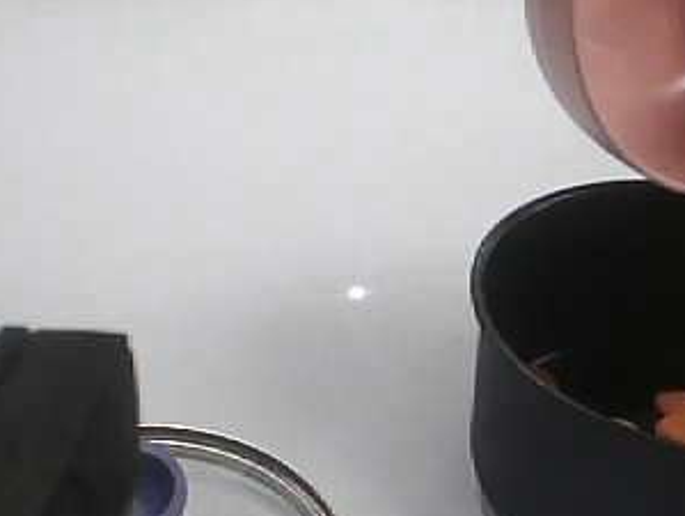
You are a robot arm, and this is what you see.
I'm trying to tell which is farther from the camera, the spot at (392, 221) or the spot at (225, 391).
spot at (392, 221)

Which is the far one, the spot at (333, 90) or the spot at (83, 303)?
spot at (333, 90)

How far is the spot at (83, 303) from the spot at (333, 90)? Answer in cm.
26.6

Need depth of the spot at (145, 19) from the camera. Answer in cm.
83.9

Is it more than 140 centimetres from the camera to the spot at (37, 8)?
nope

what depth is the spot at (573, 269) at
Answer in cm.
48.3

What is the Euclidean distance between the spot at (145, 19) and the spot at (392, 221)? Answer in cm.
32.8

